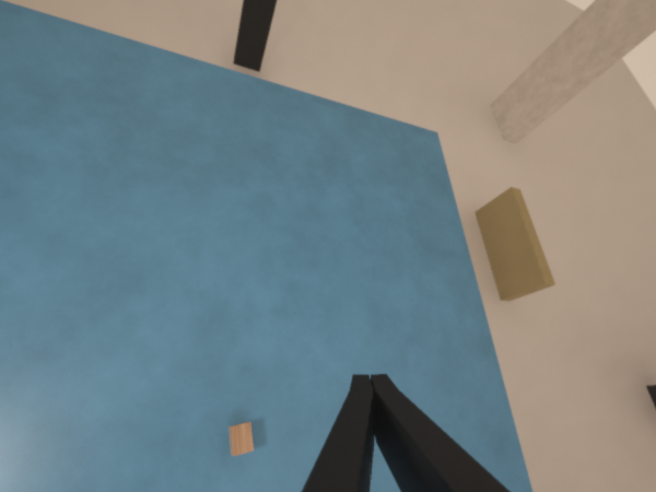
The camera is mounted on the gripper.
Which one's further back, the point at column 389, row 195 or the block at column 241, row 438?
the point at column 389, row 195

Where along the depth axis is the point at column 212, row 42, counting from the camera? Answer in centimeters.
147.7 centimeters

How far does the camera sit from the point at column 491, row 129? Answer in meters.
2.086 meters

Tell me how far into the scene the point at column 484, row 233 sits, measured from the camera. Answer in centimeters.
158.6 centimeters

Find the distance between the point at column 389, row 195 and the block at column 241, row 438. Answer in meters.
0.380 meters

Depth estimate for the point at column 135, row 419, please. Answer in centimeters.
28.7 centimeters

